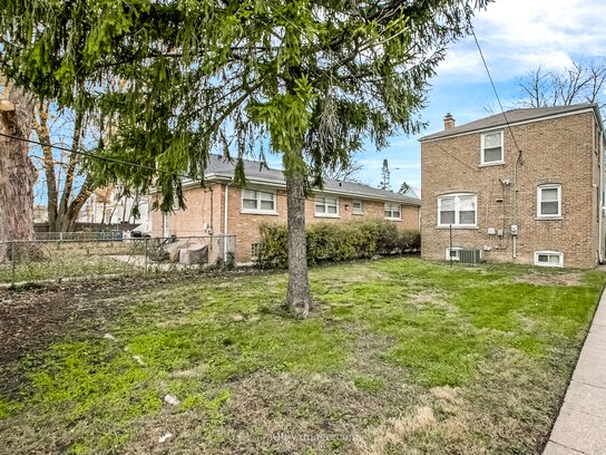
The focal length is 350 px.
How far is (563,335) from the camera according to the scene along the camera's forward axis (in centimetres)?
473

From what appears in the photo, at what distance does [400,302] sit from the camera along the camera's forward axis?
263 inches

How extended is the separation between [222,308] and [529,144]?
12203 mm

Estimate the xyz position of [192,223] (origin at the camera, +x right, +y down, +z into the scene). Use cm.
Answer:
(-460, -17, 1463)

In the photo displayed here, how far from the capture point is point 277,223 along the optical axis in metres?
11.9

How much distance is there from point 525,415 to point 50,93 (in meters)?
6.66

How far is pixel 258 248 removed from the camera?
11924 millimetres

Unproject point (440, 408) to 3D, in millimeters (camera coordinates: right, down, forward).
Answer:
(1138, 1494, 2849)

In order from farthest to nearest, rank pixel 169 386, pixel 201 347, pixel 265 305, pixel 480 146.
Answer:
pixel 480 146, pixel 265 305, pixel 201 347, pixel 169 386

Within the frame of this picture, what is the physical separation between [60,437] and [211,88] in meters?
5.10

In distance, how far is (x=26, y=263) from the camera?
1030 cm

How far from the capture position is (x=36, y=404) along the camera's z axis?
9.86ft

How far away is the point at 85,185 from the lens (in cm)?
1890

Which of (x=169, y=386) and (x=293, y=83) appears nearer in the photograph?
(x=169, y=386)

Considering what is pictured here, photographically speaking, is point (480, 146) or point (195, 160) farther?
point (480, 146)

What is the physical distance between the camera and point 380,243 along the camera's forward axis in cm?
1577

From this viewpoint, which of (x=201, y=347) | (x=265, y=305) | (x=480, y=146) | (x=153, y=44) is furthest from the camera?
(x=480, y=146)

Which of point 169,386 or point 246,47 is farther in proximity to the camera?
point 246,47

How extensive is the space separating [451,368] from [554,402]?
90 centimetres

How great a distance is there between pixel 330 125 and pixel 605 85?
24.2 metres

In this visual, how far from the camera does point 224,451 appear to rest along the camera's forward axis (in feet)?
7.74

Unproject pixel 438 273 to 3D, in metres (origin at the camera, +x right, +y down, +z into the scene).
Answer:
(4.16, 1.42, 10.54)

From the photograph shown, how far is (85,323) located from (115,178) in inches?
89.1
